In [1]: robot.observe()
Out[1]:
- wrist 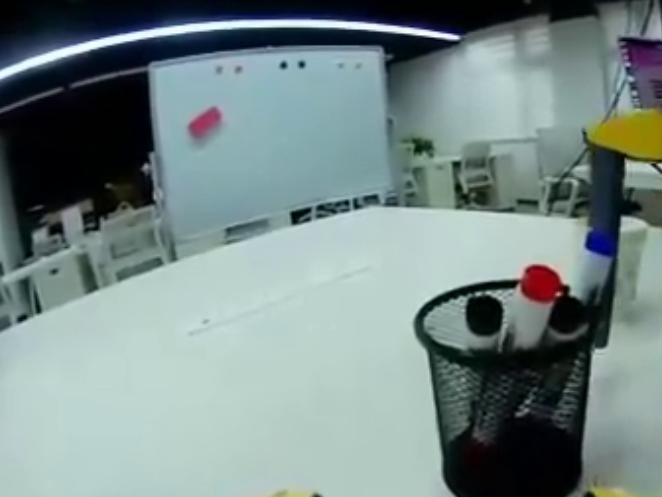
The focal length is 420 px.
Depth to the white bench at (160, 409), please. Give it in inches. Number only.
13.9

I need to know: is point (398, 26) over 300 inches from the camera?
no

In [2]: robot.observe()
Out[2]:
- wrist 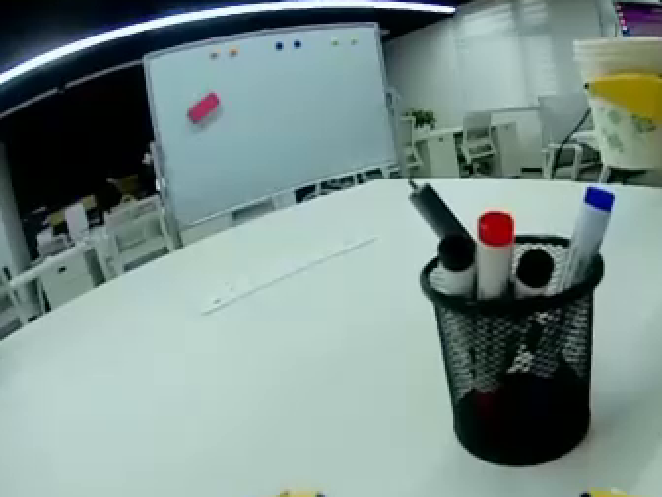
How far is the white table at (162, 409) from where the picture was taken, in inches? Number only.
13.3

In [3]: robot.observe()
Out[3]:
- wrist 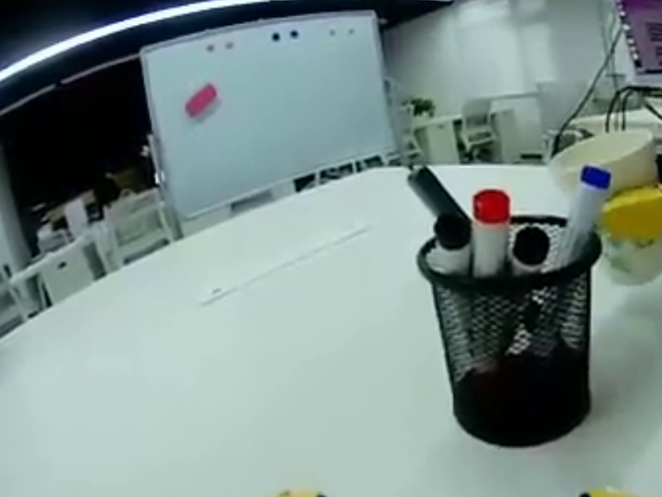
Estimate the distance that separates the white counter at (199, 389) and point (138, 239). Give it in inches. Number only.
123.7

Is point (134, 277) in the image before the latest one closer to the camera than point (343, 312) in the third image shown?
no

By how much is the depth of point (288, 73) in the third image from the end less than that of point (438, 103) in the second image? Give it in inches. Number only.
175.9

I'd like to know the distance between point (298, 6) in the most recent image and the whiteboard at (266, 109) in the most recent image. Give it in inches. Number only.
173.3

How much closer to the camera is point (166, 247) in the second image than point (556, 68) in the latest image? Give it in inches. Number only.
42.0

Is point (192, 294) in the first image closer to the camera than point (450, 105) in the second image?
yes

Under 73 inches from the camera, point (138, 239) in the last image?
no

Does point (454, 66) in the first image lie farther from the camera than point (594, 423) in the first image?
yes

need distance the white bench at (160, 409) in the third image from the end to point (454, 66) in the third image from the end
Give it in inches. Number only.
243.6

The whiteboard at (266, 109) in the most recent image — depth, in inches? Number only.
54.7

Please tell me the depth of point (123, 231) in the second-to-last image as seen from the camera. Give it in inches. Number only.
124.3

